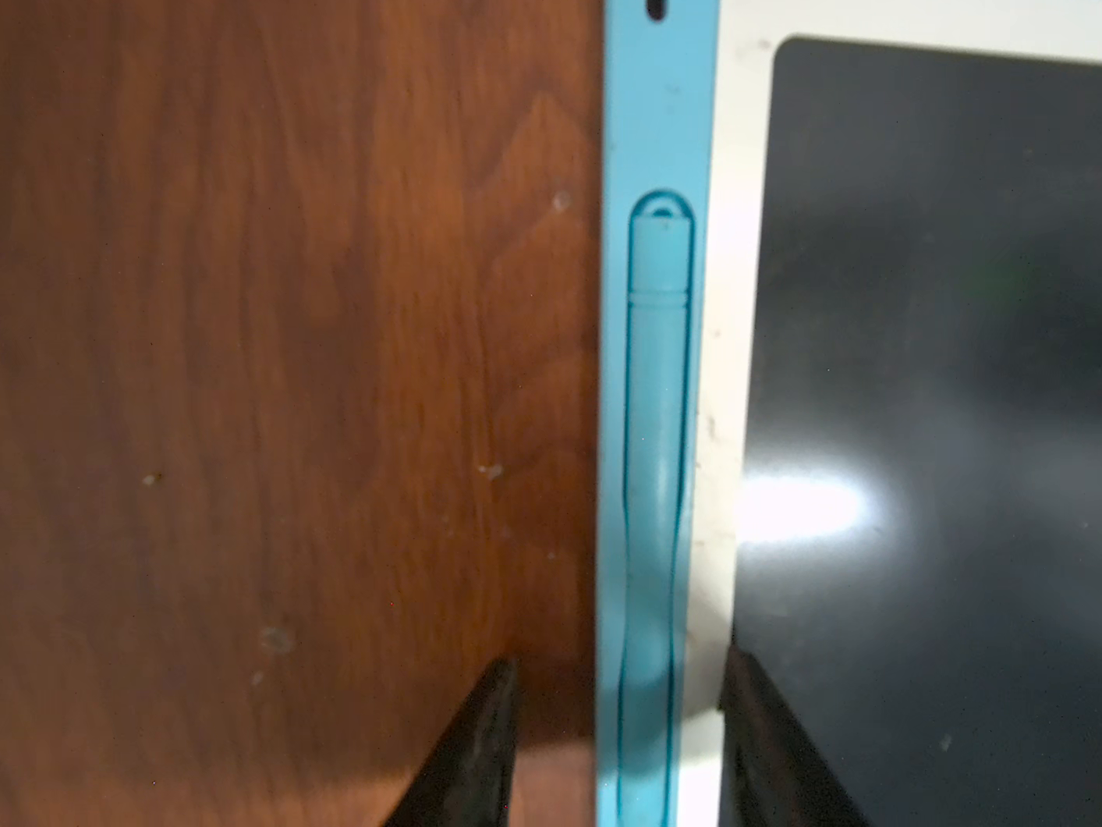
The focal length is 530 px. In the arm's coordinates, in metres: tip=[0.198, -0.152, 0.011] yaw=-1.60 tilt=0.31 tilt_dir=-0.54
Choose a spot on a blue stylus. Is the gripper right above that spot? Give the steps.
Blue stylus: pixel (656, 378)
Spot straight below the gripper: (624, 670)
Error right in the image ≈ 0.005 m
Error up in the image ≈ 0.051 m
Image right, in the arm's axes = (cos(yaw), sin(yaw)) = (cos(-1.60), sin(-1.60)) = (-0.029, -1.000)
Image up, in the arm's axes = (-sin(yaw), cos(yaw)) = (1.000, -0.029)
Move = error right * image right + error up * image up = 0.005 * (-0.029, -1.000) + 0.051 * (1.000, -0.029) = (0.051, -0.006) m
Target = tip + move = (0.198, -0.152) + (0.051, -0.006) = (0.249, -0.158) m
Distance to move = sqrt(0.051^2 + (-0.006)^2) = 0.051 m
Lined up (within 0.02 m)? 0.051 >= 0.02, so no
